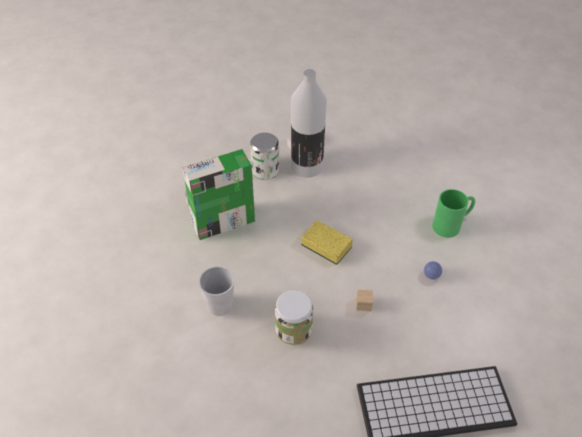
How far does the keyboard at [436, 404] lie from the point of view of this shot? Roughly is fine.
=> ~1.4 m
What's the camera depth reading for the bottle at [308, 127]? Roughly is fine.
=> ~1.7 m
Tell me which of the spot at pixel [397, 387] and the can at [265, 156] is more distant from the lens.
=> the can at [265, 156]
Which is closest to the camera between the spot at pixel [224, 290] and the spot at pixel [97, 71]?
=> the spot at pixel [224, 290]
Which one is more distant from the lens: the sponge at [327, 242] or the spot at pixel [125, 389]?
=> the sponge at [327, 242]
